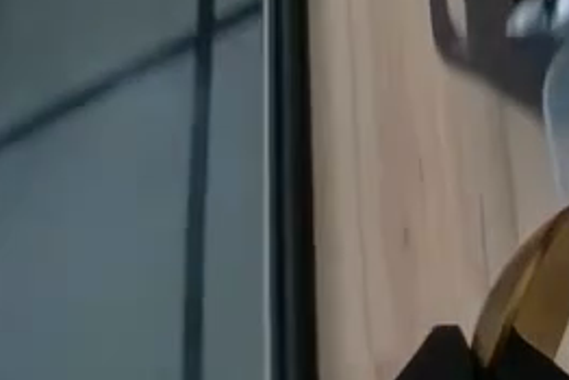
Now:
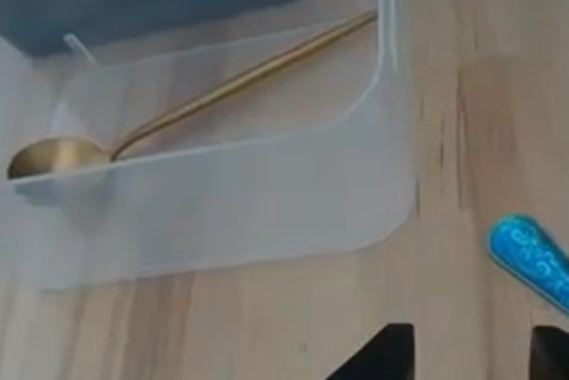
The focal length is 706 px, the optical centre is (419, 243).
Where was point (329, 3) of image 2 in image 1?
out of view
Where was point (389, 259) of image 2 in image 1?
out of view
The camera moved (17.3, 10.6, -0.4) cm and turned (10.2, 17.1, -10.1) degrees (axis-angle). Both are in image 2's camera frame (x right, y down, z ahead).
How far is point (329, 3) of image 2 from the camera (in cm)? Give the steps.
Match in image 1: out of view, so can't triangulate
Estimated depth ≈ 34.0 cm
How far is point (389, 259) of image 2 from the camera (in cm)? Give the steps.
Match in image 1: out of view, so can't triangulate
Estimated depth ≈ 26.7 cm
